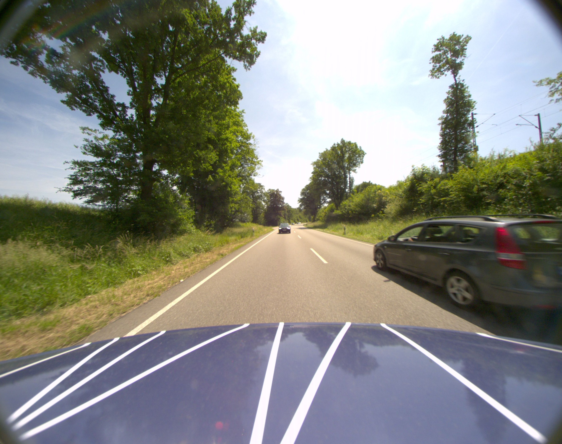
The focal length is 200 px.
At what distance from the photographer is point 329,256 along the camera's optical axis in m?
9.22

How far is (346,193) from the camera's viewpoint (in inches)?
2012

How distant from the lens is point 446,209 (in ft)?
52.3

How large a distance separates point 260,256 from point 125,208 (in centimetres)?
928

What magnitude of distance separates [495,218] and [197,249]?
16874mm

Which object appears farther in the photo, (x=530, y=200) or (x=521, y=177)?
(x=521, y=177)

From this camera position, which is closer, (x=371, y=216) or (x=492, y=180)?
(x=492, y=180)

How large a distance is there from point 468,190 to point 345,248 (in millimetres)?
10717

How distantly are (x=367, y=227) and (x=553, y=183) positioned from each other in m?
15.5

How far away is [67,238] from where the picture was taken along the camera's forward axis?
7552 millimetres

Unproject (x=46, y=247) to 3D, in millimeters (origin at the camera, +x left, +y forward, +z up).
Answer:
(6920, 5804, -691)

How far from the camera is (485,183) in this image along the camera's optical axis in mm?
14080

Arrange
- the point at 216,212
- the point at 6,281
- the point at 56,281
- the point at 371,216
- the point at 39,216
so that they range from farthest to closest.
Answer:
the point at 371,216, the point at 216,212, the point at 39,216, the point at 56,281, the point at 6,281

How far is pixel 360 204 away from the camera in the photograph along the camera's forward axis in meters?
30.4

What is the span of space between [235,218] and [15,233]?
21.1m

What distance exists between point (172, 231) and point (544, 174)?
21025 mm

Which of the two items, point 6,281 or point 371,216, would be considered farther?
point 371,216

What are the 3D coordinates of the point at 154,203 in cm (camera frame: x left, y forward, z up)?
(737, 1143, 117)

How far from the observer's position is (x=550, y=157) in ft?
30.7

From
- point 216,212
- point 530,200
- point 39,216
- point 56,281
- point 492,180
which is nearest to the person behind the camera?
point 56,281

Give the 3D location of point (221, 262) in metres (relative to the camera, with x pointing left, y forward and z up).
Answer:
(2.65, 8.66, -1.66)

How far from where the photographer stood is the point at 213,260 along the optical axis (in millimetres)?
8882

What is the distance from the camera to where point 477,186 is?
13711mm
